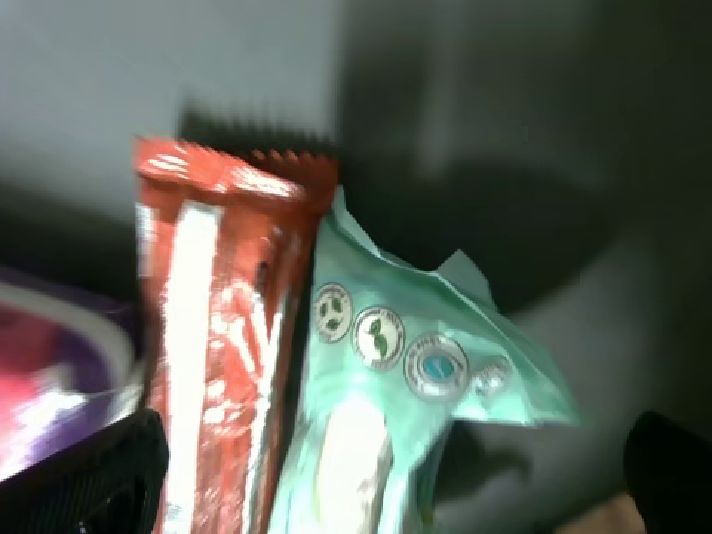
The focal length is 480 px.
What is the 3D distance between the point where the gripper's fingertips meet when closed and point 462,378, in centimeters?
2.4

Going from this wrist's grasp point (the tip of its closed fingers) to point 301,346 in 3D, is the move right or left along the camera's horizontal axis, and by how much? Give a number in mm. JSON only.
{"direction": "left", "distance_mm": 22}

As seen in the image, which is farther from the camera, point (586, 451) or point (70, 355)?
point (586, 451)

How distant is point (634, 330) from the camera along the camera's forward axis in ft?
0.45

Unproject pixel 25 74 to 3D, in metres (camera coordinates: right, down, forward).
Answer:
(-0.089, -0.052, 0.136)

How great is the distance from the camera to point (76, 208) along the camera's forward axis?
146 mm

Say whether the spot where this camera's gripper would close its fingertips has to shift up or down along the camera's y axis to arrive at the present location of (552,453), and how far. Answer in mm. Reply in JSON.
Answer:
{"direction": "down", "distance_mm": 26}

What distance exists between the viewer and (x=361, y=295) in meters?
0.12

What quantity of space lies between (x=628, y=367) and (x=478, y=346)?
6.4 cm

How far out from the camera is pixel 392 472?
0.12m

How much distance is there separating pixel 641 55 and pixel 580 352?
0.273 feet

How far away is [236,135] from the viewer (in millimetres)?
134

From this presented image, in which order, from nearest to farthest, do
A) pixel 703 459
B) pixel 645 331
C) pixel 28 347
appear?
pixel 703 459 → pixel 28 347 → pixel 645 331

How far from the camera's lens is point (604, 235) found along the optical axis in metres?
0.13

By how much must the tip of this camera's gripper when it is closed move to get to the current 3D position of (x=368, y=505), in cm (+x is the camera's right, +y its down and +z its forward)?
(-0.3, 2.7, 2.9)

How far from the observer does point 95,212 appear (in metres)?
0.14

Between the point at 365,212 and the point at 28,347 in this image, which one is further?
the point at 365,212

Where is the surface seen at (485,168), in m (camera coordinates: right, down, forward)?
(0.036, -0.027, 0.129)

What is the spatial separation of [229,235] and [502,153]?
0.07 meters

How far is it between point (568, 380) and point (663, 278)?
0.04 m

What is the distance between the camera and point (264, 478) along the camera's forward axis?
0.14m

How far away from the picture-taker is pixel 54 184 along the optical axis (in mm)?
144

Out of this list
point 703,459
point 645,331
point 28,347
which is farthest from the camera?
point 645,331

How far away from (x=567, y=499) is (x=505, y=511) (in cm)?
2.1

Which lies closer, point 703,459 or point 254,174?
point 703,459

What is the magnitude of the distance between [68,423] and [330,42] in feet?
0.36

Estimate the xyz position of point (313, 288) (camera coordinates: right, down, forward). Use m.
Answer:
(-0.011, 0.006, 0.132)
